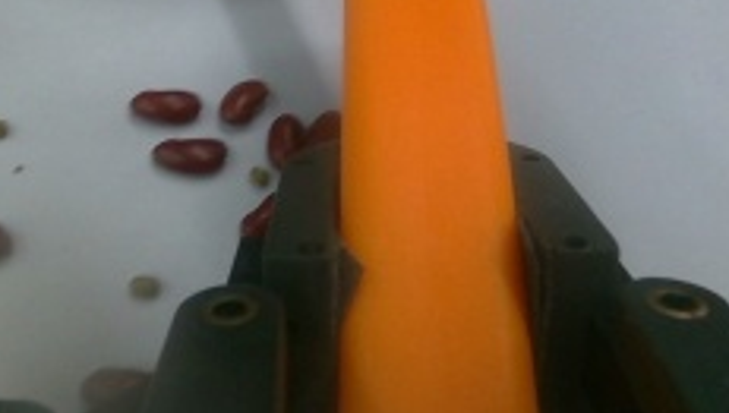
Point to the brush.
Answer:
(424,67)

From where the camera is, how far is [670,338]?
65 mm

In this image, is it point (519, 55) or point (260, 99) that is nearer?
point (260, 99)

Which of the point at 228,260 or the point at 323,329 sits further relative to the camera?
the point at 228,260

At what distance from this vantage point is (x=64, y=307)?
5.35 inches

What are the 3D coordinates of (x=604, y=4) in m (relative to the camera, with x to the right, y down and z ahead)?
(0.075, -0.064, 0.213)

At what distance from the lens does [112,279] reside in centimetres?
14.1

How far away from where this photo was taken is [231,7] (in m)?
0.182

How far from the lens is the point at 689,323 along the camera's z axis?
6.8 centimetres

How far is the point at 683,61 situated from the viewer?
0.679ft

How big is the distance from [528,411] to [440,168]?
0.093 feet

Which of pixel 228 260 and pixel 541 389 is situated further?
pixel 228 260

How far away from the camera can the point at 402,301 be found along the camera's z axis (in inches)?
3.04

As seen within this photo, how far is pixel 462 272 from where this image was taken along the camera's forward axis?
78mm

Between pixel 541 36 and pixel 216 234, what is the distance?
0.114 meters

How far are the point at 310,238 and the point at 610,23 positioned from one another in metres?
0.164

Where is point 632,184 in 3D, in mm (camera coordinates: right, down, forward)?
(70, -6, 180)
